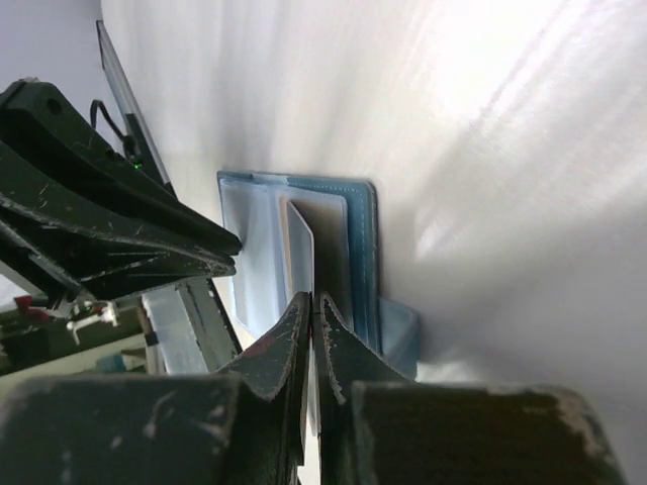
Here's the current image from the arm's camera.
Input: How far from the camera would you say the point at 294,214 is, in inches? A rough figure will do. Don't use digits.
Output: six inches
Input: Depth estimate for the point at 110,34, please. In inches, please. A rough figure will do. Don't use digits.
Output: twenty-one inches
Input: Tell me which of the point at 247,366 and the point at 238,32 is more distant from the lens.
Output: the point at 238,32
Input: Is it more than 8 inches from the camera to the point at 592,316?
Output: nope
Input: distance from camera to the point at 1,361, in inches? A rough figure will do. Don't use digits.
Output: one hundred thirty-nine inches
